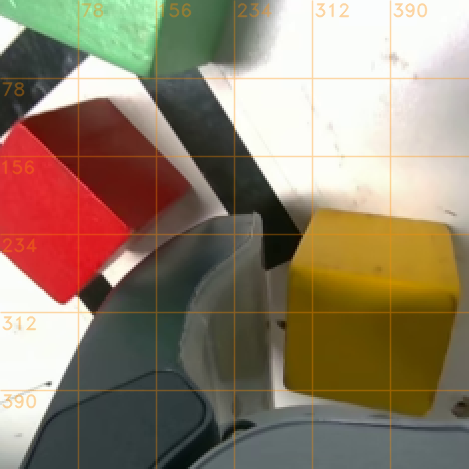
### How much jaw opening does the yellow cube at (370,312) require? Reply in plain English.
For the yellow cube at (370,312), the width is 3.9 centimetres.

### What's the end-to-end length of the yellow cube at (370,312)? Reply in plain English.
At full length, the yellow cube at (370,312) measures close to 5.5 centimetres.

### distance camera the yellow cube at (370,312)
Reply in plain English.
The camera sees the yellow cube at (370,312) at a depth of 11.3 centimetres.

